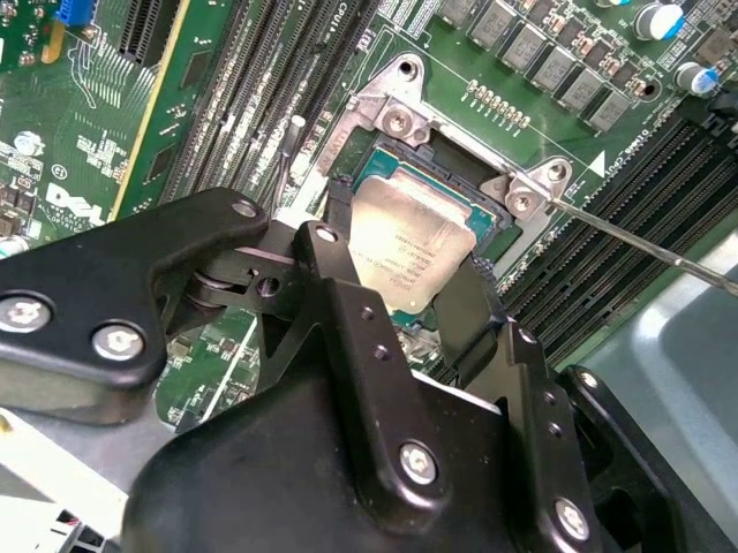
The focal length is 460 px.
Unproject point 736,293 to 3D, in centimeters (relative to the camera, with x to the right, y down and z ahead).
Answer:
(6.9, 0.4, 8.4)

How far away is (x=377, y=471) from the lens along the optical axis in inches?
2.33

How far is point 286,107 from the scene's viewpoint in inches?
5.36

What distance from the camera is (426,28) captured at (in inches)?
4.89

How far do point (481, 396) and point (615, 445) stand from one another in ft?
0.096

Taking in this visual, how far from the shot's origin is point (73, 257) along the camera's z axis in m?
0.070

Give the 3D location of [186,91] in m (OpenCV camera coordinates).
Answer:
(-0.048, -0.049, 0.121)

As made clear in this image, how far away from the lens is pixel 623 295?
0.163 meters

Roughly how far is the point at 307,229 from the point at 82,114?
0.092 m

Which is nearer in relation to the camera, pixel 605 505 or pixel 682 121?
pixel 605 505

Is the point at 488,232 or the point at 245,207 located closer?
the point at 245,207

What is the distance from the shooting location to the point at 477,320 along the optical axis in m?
0.126

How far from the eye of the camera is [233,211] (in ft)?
0.334

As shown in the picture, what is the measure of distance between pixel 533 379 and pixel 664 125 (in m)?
0.093

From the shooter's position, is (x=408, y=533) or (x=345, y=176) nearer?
(x=408, y=533)

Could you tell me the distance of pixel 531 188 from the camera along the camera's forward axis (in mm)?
141

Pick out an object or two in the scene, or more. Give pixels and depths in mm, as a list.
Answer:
- motherboard (93, 114): 142 mm
- cpu (414, 235): 145 mm
- open socket (451, 154): 142 mm

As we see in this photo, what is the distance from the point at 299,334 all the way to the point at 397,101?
7.6 cm
